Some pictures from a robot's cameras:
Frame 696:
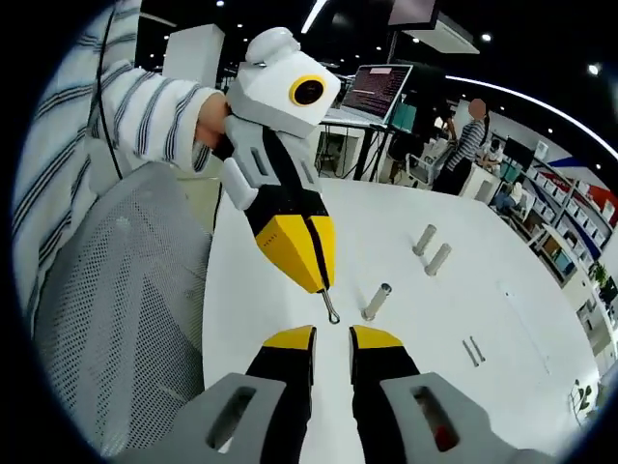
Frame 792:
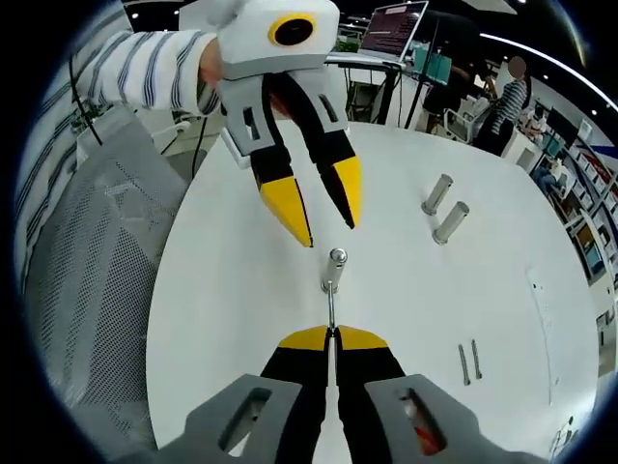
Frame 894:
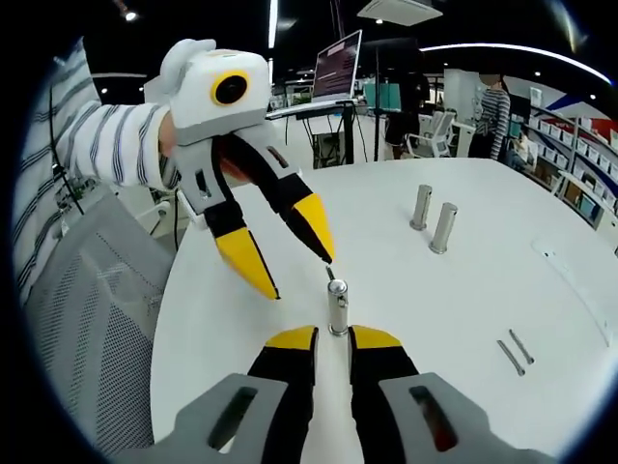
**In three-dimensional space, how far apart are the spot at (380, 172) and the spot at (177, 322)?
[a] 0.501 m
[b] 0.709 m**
[a]

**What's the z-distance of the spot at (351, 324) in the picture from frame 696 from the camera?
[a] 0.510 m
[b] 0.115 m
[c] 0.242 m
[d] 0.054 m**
[c]

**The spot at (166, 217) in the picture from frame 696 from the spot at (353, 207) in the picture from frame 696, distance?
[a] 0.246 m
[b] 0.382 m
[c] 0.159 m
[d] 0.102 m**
[b]

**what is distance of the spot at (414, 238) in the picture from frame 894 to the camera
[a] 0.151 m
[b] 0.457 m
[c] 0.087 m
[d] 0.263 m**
[d]

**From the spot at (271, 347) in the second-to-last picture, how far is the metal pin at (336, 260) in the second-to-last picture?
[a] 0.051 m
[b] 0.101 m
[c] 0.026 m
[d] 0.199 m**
[b]

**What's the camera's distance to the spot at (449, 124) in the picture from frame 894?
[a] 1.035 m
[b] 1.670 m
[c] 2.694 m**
[b]

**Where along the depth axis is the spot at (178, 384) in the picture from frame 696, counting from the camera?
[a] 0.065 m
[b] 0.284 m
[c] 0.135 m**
[c]

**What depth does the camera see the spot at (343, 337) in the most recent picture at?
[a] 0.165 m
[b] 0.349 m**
[a]

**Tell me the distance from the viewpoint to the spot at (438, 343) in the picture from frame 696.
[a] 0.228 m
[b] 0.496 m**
[a]

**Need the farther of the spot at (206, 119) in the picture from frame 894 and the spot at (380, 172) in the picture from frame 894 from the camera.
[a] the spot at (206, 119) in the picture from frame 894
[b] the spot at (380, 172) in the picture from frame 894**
[b]

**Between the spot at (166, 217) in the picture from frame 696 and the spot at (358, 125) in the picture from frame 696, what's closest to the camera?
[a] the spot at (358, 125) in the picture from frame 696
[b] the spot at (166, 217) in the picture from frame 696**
[b]

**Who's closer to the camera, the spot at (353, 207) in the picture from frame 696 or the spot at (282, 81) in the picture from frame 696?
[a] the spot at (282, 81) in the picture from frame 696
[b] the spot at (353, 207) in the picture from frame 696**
[a]

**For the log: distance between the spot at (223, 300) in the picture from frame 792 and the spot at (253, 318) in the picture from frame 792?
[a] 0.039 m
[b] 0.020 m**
[a]

